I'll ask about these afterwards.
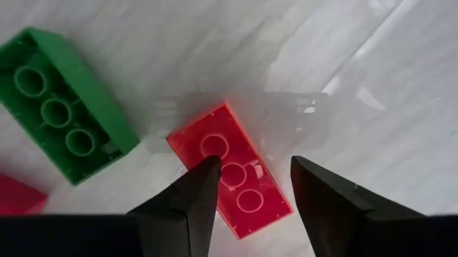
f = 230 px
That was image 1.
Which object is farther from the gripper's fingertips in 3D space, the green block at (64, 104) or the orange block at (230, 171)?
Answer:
the green block
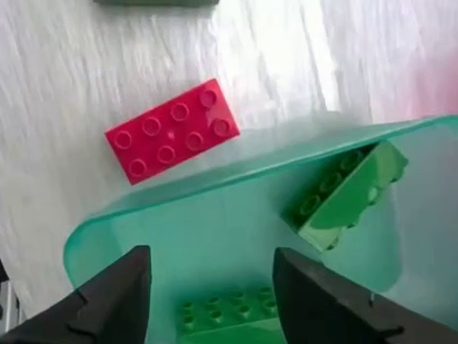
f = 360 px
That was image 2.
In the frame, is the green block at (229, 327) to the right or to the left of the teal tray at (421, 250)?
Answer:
left
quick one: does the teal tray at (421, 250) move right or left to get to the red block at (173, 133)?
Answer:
left
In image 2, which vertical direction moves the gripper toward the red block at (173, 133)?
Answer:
up
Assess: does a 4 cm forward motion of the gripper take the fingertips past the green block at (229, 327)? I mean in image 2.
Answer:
no
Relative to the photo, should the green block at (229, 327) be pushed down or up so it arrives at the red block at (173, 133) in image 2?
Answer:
up
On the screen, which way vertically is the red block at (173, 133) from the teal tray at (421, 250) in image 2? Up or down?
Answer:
up
